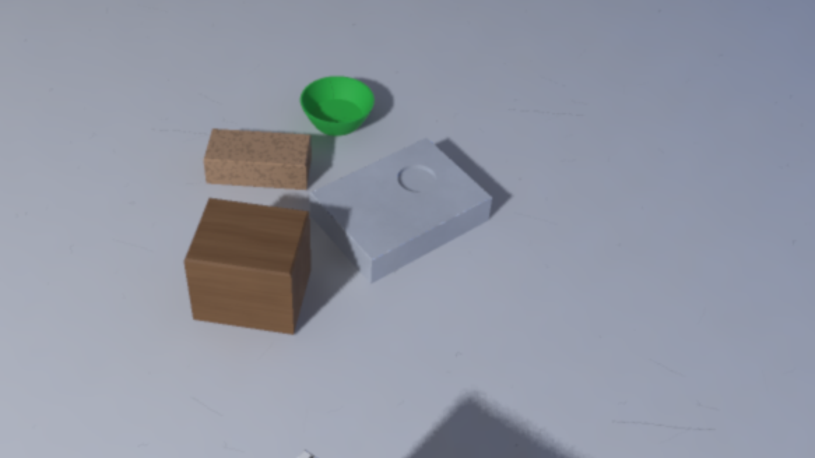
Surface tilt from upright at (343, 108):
89 degrees
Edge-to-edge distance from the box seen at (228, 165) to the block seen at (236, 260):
6cm
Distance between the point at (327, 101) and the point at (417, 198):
13cm
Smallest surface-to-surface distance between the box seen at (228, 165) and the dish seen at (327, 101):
2cm
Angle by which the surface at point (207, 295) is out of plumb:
0 degrees
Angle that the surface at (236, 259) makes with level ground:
2 degrees
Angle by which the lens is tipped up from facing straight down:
42 degrees
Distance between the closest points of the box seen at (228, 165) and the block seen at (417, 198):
2cm
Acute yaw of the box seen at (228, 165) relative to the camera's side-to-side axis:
2 degrees
